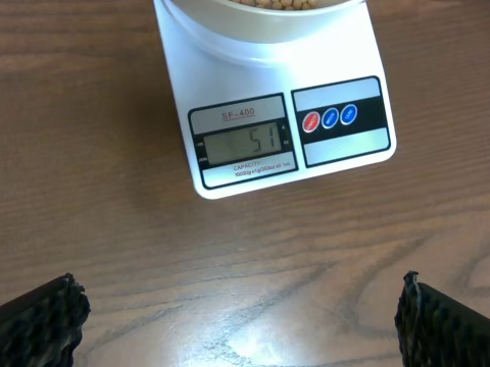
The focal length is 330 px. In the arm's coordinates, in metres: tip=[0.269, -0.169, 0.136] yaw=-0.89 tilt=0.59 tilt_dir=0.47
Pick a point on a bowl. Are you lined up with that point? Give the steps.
Bowl: pixel (247, 23)
Spot straight below the gripper: (215, 254)
Offset right in the image ≈ 0.009 m
Offset up in the image ≈ 0.120 m
Image right, in the arm's axes = (cos(yaw), sin(yaw)) = (cos(-0.89), sin(-0.89)) = (0.629, -0.777)
Image up, in the arm's axes = (-sin(yaw), cos(yaw)) = (0.777, 0.629)
Move = offset right * image right + offset up * image up = 0.009 * (0.629, -0.777) + 0.120 * (0.777, 0.629) = (0.099, 0.068) m
New position = tip + move = (0.269, -0.169) + (0.099, 0.068) = (0.368, -0.101) m
Length of the move = sqrt(0.099^2 + 0.068^2) = 0.120 m
Lined up (within 0.02 m)? 0.120 >= 0.02, so no
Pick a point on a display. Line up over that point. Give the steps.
Display: pixel (249, 142)
Spot straight below the gripper: (215, 254)
Offset right in the image ≈ 0.020 m
Offset up in the image ≈ 0.076 m
Image right, in the arm's axes = (cos(yaw), sin(yaw)) = (cos(-0.89), sin(-0.89)) = (0.629, -0.777)
Image up, in the arm's axes = (-sin(yaw), cos(yaw)) = (0.777, 0.629)
Move = offset right * image right + offset up * image up = 0.020 * (0.629, -0.777) + 0.076 * (0.777, 0.629) = (0.072, 0.032) m
New position = tip + move = (0.269, -0.169) + (0.072, 0.032) = (0.341, -0.137) m
Length of the move = sqrt(0.072^2 + 0.032^2) = 0.079 m
Already lined up (within 0.02 m)? 0.079 >= 0.02, so no
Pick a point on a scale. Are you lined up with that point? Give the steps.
Scale: pixel (284, 108)
Spot straight below the gripper: (215, 254)
Offset right in the image ≈ 0.044 m
Offset up in the image ≈ 0.101 m
Image right, in the arm's axes = (cos(yaw), sin(yaw)) = (cos(-0.89), sin(-0.89)) = (0.629, -0.777)
Image up, in the arm's axes = (-sin(yaw), cos(yaw)) = (0.777, 0.629)
Move = offset right * image right + offset up * image up = 0.044 * (0.629, -0.777) + 0.101 * (0.777, 0.629) = (0.106, 0.029) m
New position = tip + move = (0.269, -0.169) + (0.106, 0.029) = (0.375, -0.140) m
Length of the move = sqrt(0.106^2 + 0.029^2) = 0.110 m
Lined up (within 0.02 m)? 0.110 >= 0.02, so no
